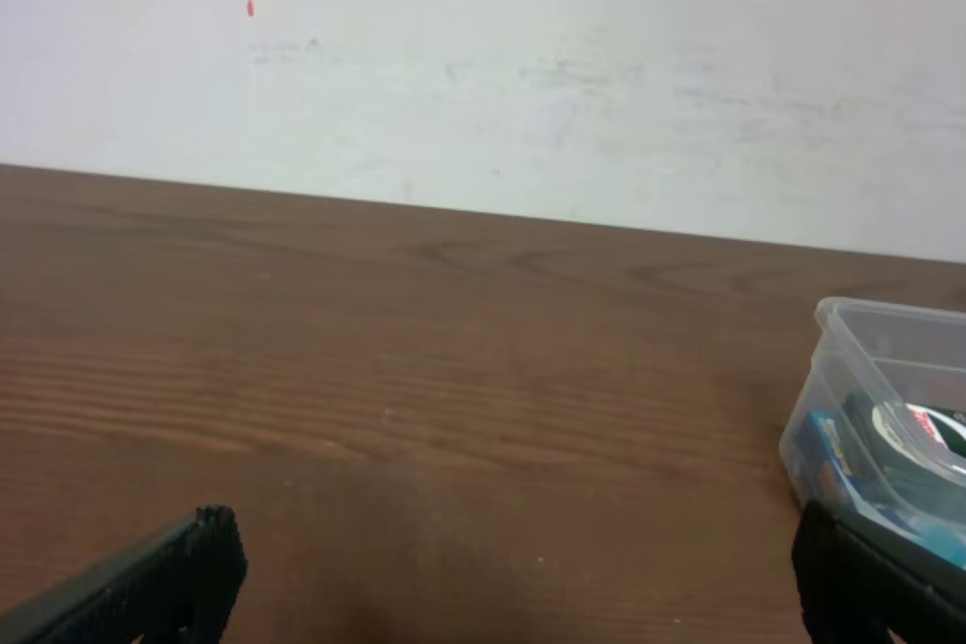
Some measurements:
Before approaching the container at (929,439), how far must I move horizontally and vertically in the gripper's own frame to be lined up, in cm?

16.9 to the right and 7.0 down

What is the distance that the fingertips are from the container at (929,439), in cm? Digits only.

21.6

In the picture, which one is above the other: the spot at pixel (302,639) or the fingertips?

the fingertips

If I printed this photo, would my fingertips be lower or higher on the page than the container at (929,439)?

lower

